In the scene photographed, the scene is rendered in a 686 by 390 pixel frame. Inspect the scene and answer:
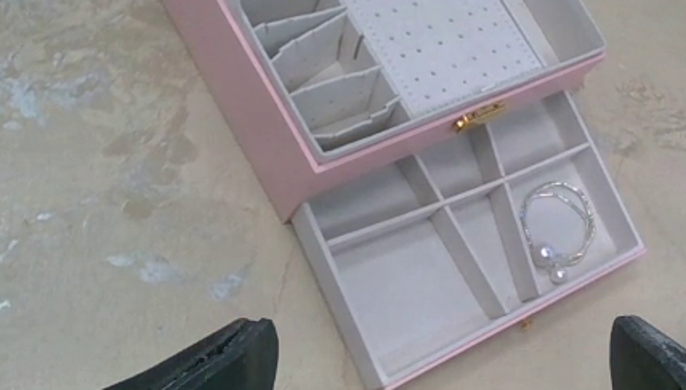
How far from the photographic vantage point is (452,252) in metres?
0.433

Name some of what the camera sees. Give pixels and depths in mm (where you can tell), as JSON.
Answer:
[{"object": "thin silvery bracelet", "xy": [556, 225]}, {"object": "pulled-out drawer", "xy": [428, 291], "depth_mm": 423}]

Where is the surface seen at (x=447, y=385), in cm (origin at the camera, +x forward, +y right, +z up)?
(41.2, 6.4, -11.6)

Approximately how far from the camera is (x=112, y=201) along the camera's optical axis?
0.399 metres

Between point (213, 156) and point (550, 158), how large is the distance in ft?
0.718

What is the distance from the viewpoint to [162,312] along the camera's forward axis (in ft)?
1.261

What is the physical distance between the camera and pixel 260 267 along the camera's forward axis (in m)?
0.407

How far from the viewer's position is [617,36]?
0.569 meters

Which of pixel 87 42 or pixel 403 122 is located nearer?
pixel 403 122

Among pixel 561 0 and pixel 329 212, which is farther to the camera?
pixel 561 0

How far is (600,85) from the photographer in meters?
0.540

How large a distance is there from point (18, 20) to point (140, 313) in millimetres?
179

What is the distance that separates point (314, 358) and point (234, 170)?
0.119 m

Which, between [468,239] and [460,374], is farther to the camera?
[468,239]

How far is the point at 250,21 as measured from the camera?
393 mm

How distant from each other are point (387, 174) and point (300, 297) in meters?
0.095

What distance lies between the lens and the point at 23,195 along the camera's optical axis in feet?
1.273

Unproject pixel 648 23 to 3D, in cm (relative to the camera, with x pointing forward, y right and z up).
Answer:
(58.8, 27.5, 15.6)
